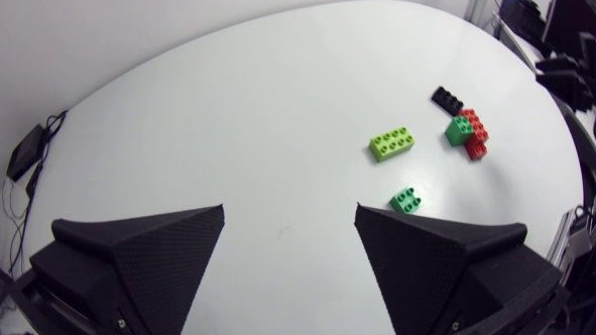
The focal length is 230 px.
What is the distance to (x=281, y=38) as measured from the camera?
1.566 ft

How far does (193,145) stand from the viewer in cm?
33.6

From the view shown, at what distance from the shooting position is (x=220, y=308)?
22.4 centimetres

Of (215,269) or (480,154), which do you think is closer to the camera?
(215,269)

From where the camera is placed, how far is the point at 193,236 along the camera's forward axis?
0.270 feet

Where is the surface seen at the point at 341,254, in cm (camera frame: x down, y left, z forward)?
(10.3, -5.2, 25.4)

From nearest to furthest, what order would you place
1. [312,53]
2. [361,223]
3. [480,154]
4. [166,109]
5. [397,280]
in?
1. [397,280]
2. [361,223]
3. [480,154]
4. [166,109]
5. [312,53]

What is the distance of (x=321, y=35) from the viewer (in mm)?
479

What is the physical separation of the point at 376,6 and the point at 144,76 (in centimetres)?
73.5

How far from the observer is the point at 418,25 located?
1.730ft

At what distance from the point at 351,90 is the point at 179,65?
0.402m

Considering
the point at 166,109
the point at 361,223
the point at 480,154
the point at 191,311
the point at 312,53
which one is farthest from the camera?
the point at 312,53

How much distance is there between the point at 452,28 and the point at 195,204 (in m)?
0.885

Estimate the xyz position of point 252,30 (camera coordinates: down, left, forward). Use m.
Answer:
(-0.351, 0.115, 0.507)

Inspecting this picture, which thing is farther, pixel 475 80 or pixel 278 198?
pixel 475 80

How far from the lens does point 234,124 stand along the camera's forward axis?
353mm

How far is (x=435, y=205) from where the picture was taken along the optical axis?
0.902ft

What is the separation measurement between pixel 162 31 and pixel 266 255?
59.6 centimetres

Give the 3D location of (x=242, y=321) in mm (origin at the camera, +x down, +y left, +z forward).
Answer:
(180, 61, 217)

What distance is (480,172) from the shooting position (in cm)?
29.4

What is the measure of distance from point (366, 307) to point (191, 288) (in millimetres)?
219

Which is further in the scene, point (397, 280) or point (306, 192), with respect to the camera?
point (306, 192)

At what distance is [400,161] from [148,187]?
0.384 m
